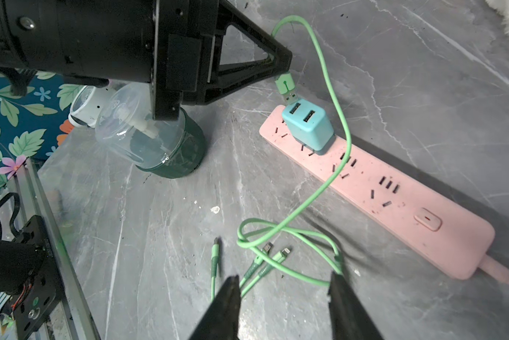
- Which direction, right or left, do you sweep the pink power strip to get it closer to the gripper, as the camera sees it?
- left
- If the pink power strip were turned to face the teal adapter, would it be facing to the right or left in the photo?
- left
